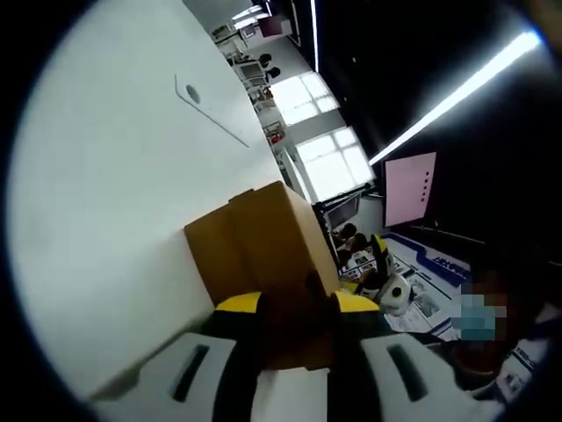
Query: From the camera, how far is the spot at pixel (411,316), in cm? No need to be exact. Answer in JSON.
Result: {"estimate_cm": 148}
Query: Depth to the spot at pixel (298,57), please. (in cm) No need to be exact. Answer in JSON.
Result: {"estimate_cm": 451}
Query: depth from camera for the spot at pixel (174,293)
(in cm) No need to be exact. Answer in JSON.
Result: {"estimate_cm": 10}
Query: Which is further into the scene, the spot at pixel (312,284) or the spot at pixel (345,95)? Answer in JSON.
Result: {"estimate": "spot at pixel (345,95)"}
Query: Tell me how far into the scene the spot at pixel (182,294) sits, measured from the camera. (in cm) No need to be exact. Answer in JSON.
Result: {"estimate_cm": 10}
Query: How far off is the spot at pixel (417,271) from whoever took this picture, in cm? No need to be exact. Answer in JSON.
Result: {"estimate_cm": 230}
